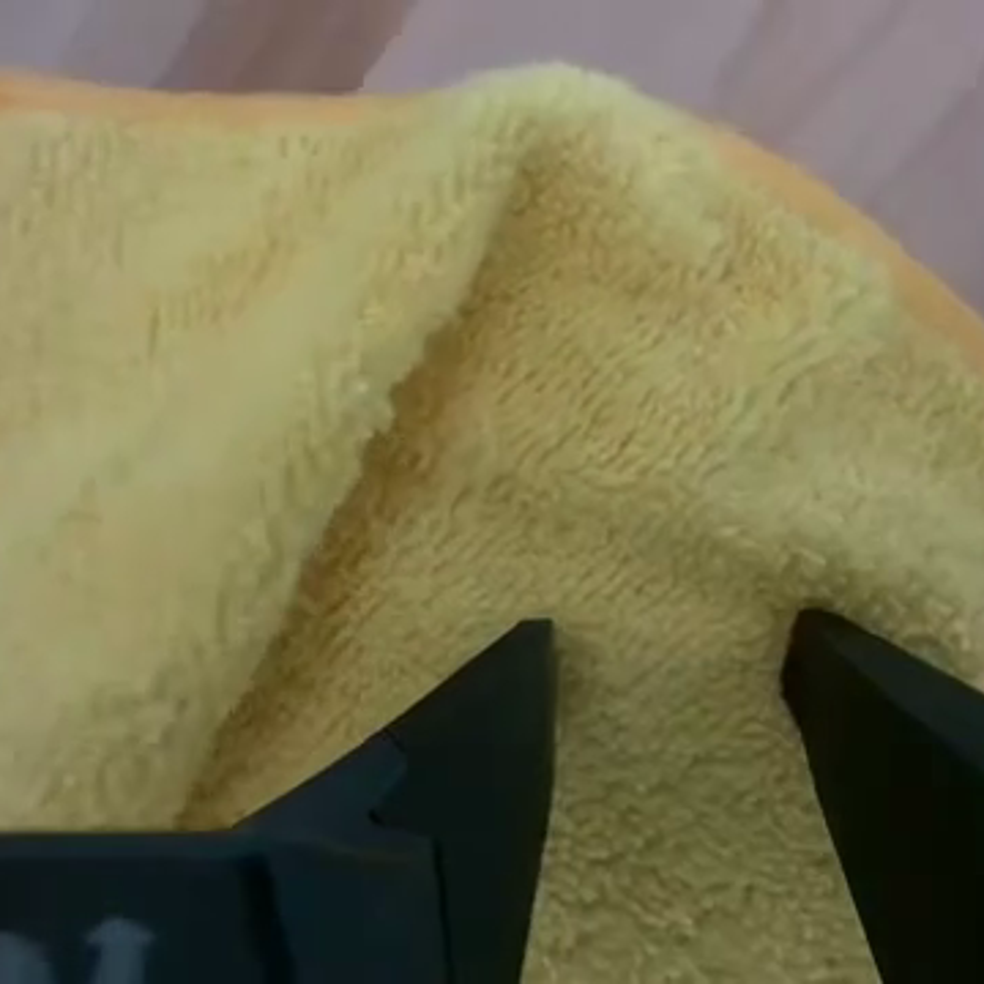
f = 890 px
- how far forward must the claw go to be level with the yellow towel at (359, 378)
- 0.3 inches
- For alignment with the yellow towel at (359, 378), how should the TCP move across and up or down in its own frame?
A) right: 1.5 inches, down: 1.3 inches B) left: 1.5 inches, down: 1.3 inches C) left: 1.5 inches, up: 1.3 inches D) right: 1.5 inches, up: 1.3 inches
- C) left: 1.5 inches, up: 1.3 inches
